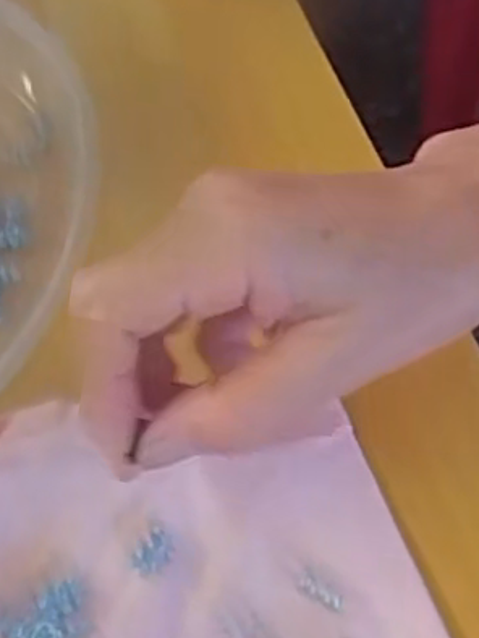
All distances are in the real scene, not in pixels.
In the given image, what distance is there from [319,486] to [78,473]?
0.244 ft

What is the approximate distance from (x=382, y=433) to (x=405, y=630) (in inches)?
2.26

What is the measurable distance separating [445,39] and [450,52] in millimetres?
16

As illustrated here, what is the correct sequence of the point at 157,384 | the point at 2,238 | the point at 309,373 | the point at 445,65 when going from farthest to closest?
the point at 445,65, the point at 2,238, the point at 157,384, the point at 309,373

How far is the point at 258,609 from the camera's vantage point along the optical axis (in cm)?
29.0

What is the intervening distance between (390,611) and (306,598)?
0.02m

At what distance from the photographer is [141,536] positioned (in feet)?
0.96

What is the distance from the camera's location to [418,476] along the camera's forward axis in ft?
1.02

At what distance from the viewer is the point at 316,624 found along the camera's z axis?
28.9 cm

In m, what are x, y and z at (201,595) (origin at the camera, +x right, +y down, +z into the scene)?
(-0.012, 0.079, 0.289)

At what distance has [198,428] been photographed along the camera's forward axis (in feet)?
0.85

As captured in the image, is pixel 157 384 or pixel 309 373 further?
pixel 157 384

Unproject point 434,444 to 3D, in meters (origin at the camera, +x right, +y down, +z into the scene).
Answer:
(0.060, 0.038, 0.314)

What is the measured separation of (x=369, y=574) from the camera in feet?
0.97

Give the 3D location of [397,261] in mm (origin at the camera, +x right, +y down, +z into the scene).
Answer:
(41, -16, 257)

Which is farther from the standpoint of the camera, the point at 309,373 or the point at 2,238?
the point at 2,238

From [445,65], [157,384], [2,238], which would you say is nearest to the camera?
[157,384]

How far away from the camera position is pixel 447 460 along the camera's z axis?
31.2 centimetres

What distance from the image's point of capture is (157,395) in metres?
0.29

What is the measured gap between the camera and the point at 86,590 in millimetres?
290

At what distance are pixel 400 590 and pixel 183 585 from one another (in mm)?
63

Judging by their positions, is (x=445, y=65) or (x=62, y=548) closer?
(x=62, y=548)

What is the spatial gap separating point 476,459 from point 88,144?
163 millimetres
